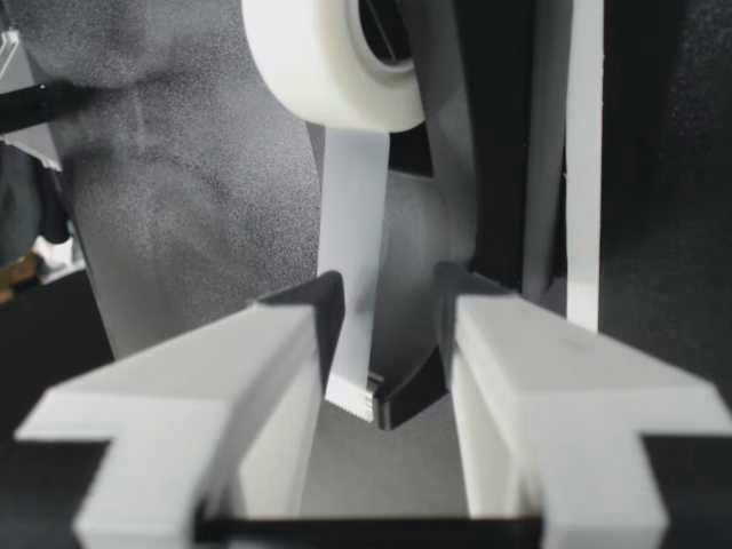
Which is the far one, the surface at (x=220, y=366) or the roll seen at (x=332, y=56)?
The more distant is the roll seen at (x=332, y=56).
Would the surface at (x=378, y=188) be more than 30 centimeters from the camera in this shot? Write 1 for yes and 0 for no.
0
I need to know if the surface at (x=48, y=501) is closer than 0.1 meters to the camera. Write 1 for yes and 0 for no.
1
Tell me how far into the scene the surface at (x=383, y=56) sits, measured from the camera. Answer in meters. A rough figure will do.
Around 0.15 meters.
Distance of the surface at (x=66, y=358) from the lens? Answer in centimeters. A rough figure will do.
Looks like 196 centimeters.
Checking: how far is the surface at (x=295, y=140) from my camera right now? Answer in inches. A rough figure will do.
Somewhere near 10 inches.
